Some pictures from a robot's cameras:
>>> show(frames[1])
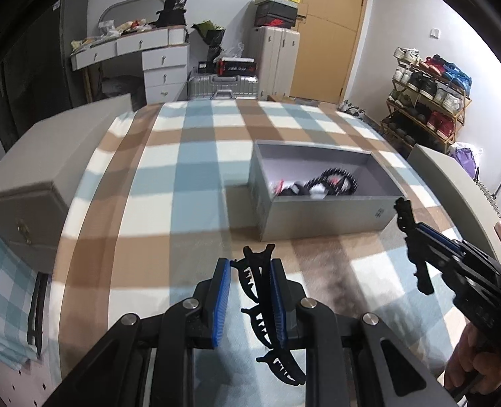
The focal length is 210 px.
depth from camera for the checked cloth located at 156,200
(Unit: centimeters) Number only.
23.9
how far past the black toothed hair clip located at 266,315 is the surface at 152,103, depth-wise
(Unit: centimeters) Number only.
127.3
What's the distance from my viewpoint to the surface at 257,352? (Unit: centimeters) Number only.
13.6
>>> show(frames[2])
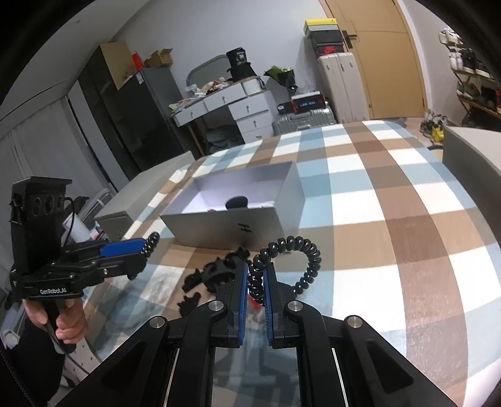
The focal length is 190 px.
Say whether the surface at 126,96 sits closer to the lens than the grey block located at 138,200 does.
nope
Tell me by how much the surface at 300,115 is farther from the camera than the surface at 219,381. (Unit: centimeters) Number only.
111.2
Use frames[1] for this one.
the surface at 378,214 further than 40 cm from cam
nope
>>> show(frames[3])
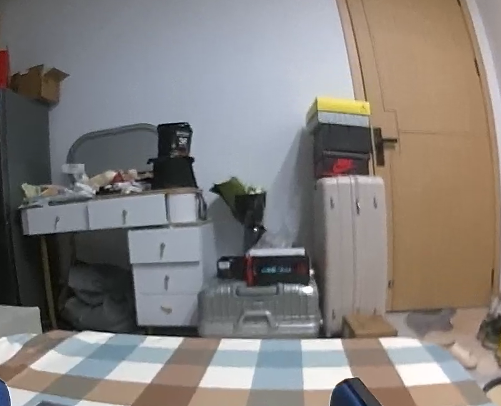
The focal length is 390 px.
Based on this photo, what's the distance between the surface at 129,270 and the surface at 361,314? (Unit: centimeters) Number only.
126.5
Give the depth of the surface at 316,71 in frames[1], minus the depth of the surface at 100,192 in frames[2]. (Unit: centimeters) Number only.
34.4
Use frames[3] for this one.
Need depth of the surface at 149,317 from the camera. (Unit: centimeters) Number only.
173.3
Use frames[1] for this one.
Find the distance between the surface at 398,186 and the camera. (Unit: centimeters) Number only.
21.6
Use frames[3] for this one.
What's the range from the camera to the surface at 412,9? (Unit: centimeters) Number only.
208.6
